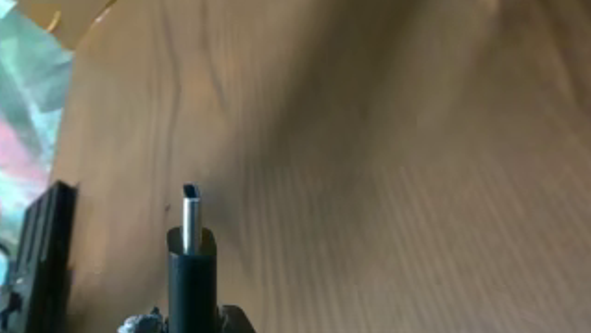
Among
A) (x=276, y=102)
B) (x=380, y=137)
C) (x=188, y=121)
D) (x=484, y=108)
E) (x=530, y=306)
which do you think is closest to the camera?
(x=530, y=306)

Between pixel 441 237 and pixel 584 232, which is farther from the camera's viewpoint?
pixel 441 237

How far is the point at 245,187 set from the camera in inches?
15.57

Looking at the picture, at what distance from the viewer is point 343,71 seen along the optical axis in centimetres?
39.2

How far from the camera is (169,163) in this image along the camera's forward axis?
0.481 m

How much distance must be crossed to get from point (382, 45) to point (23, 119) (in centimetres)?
75.2

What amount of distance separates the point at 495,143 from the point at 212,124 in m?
0.233

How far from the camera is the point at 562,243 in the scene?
250 mm

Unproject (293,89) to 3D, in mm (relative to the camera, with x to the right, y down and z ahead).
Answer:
(-3, -53, 417)

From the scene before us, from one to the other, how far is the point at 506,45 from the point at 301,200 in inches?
5.23

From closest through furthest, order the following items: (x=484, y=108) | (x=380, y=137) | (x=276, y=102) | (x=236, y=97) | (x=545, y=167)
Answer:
(x=545, y=167), (x=484, y=108), (x=380, y=137), (x=276, y=102), (x=236, y=97)

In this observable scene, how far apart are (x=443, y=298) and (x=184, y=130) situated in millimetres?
285

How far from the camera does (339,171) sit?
347mm

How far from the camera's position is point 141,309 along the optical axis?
1.323 feet

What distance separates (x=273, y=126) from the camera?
0.411 metres

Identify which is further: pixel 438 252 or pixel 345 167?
pixel 345 167

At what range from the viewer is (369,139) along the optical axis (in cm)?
34.5

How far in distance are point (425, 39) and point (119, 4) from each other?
57.3 centimetres

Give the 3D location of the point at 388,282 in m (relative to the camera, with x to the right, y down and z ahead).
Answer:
(0.040, 0.052, 0.289)

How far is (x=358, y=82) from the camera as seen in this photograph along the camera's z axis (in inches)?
14.84

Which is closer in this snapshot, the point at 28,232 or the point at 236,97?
the point at 236,97

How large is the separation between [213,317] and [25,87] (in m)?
0.932

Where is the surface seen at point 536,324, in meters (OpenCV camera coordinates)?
(0.085, 0.057, 0.240)
